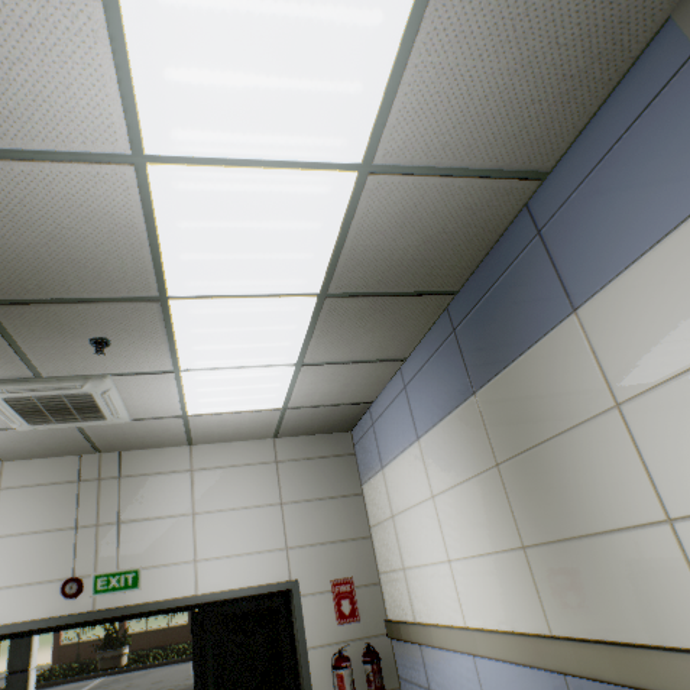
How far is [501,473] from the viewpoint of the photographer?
2.96 meters

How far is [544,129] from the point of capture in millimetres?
2270

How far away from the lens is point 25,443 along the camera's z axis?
4.33 m

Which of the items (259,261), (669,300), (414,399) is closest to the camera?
(669,300)

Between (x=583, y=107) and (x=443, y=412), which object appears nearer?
(x=583, y=107)

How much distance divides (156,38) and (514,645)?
3499 mm

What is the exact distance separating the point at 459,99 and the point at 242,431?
405cm

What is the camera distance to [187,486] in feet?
16.5

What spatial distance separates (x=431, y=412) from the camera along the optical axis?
12.5 ft

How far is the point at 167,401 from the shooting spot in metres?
4.07

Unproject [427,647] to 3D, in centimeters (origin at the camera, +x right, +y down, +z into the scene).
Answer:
(72, 270, 400)

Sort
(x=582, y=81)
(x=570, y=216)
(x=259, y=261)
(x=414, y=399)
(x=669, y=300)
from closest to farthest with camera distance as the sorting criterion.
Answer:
1. (x=669, y=300)
2. (x=582, y=81)
3. (x=570, y=216)
4. (x=259, y=261)
5. (x=414, y=399)

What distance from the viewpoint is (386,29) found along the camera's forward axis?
1.73 meters

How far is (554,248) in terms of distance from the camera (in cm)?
252

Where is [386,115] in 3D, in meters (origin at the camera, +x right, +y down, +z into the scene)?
(0.16, -0.95, 2.04)

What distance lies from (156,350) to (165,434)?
187 centimetres

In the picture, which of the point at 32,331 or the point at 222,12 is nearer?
the point at 222,12

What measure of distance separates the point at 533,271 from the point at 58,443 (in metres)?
4.60

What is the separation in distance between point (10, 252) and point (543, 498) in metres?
3.08

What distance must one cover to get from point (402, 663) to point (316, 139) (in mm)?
4853

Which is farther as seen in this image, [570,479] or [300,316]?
[300,316]

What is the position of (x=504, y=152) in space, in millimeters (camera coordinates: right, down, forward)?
(736, -897, 2338)

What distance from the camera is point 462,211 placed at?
2.64m
